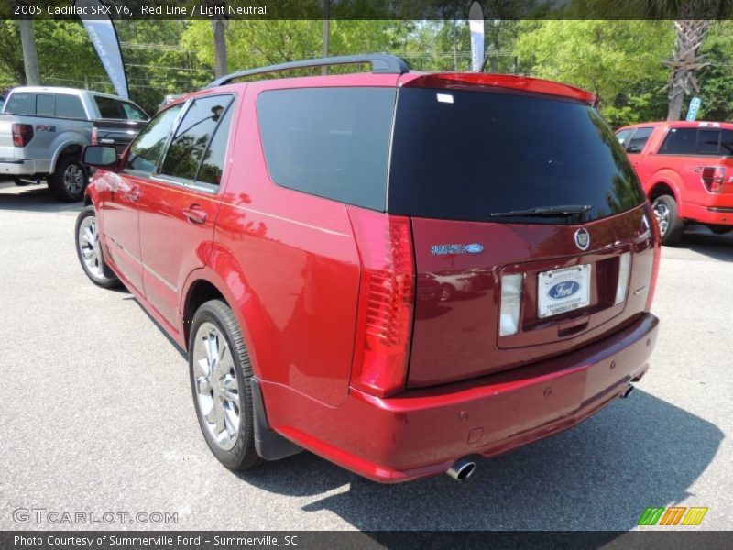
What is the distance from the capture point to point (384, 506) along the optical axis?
96.5 inches

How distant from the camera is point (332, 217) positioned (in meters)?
1.97

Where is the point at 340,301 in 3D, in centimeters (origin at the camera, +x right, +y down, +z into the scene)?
(-9, 9, 190)

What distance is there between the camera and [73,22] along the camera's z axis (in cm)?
2623

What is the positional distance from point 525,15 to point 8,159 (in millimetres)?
40321

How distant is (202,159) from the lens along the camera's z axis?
2.99 metres

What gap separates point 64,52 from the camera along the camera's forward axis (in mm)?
27609

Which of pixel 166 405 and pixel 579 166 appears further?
pixel 166 405

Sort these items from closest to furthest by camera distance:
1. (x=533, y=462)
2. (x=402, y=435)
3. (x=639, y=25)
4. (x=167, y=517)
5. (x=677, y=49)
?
(x=402, y=435)
(x=167, y=517)
(x=533, y=462)
(x=677, y=49)
(x=639, y=25)

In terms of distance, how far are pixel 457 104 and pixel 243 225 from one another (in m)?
1.04

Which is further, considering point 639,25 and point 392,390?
point 639,25

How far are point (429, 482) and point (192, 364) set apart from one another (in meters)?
1.38

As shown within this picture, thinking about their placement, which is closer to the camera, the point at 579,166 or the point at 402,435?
the point at 402,435

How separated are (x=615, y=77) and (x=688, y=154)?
1571 cm

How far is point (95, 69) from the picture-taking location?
30.4 metres

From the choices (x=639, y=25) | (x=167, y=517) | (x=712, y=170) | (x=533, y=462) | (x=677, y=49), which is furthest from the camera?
(x=639, y=25)

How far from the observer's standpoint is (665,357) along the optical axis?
4.15 meters

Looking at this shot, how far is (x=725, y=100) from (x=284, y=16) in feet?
112

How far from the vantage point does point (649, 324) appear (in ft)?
8.86

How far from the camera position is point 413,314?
1790 mm

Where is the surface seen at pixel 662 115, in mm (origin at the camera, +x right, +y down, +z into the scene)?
(20773, -11205, 37844)

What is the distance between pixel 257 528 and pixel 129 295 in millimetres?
3597

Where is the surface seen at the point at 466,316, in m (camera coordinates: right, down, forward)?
(0.35, 0.15, 1.89)
